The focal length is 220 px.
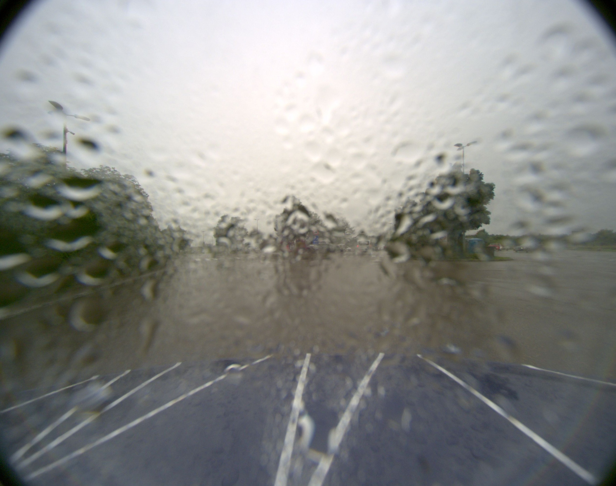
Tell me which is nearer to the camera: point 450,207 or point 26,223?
point 26,223

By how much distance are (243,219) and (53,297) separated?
112 feet

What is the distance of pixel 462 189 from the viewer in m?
16.1

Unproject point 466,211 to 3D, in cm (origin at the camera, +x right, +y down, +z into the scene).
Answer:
(1140, -243, 1566)

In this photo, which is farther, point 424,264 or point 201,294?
point 424,264

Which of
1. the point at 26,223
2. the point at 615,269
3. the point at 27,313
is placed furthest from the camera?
the point at 615,269

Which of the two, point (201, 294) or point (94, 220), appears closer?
point (201, 294)

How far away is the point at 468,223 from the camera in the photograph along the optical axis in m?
16.6

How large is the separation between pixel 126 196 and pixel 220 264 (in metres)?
11.6

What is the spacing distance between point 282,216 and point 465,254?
1790cm

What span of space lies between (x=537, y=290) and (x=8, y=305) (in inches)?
630

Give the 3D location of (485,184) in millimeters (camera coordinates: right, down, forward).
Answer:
(13201, -4574, 16227)

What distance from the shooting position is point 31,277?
6.73m

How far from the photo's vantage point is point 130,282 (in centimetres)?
1013

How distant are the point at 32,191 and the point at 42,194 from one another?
462 millimetres

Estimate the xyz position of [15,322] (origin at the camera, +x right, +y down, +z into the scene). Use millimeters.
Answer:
(-6820, 1776, 5014)

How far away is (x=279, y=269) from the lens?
46.8 ft

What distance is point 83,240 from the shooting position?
28.9 feet

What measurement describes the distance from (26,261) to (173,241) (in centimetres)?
1730

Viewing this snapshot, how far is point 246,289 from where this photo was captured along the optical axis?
7.99m

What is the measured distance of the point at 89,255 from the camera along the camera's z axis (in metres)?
9.17

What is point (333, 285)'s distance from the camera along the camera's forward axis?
8548 mm

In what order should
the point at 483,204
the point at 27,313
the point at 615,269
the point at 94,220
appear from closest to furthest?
the point at 27,313 → the point at 94,220 → the point at 615,269 → the point at 483,204
